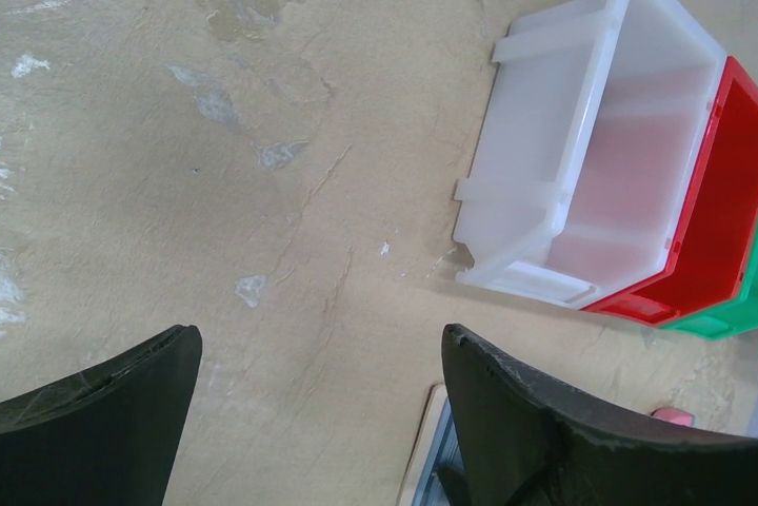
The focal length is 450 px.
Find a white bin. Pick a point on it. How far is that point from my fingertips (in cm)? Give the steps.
Where the fingertips would meet: at (318, 334), depth ≈ 14.8 cm
White bin: at (573, 190), depth ≈ 22.8 cm
Forward = object depth - fingertip depth = 22.8 - 14.8 = 8.0 cm
Right of the fingertips ≈ 12.5 cm
Down from the fingertips ≈ -5.9 cm
Distance = √(forward² + right² + down²) = √(8.0² + 12.5² + (-5.9)²) = 16.0 cm
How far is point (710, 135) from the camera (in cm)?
27.9
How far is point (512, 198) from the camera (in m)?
0.252
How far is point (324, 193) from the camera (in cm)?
24.8
